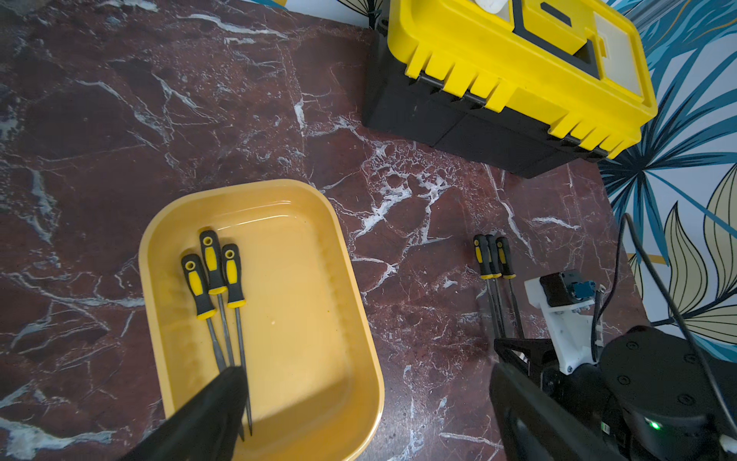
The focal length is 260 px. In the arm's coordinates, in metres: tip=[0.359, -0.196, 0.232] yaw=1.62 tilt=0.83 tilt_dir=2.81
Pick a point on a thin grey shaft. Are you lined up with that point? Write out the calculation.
Thin grey shaft: pixel (223, 317)
Where the gripper would land if lowered straight down: (294, 332)
Gap right in the image ≈ -0.071 m
Gap up in the image ≈ 0.016 m
Image right, in the arm's axes = (cos(yaw), sin(yaw)) = (cos(1.62), sin(1.62)) = (-0.049, 0.999)
Image up, in the arm's axes = (-sin(yaw), cos(yaw)) = (-0.999, -0.049)
Move = gap right × image right + gap up × image up = -0.071 × (-0.049, 0.999) + 0.016 × (-0.999, -0.049) = (-0.013, -0.072) m
New position = tip + move = (0.359, -0.196) + (-0.013, -0.072) = (0.346, -0.268) m
Distance to move = √((-0.013)² + (-0.072)²) = 0.073 m
Lined up (within 0.02 m)? 0.073 ≥ 0.02, so no
